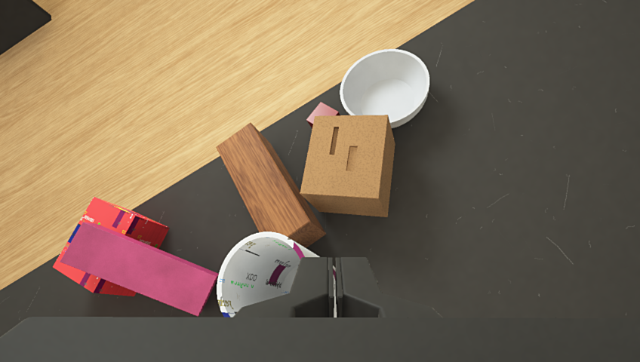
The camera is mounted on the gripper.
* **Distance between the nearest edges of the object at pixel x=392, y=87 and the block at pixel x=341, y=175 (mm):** 6
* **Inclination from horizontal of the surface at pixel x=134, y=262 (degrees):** 30
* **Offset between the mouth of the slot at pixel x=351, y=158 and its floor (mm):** 3
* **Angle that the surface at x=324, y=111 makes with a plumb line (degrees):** 90
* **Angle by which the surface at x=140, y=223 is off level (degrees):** 90
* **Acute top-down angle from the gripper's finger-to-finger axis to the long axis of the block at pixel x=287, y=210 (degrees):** 59
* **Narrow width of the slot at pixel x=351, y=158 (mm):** 10
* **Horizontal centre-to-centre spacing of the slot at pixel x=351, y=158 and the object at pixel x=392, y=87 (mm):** 126
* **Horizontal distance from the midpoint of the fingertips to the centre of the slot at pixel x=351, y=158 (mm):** 169
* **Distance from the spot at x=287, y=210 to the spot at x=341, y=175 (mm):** 79
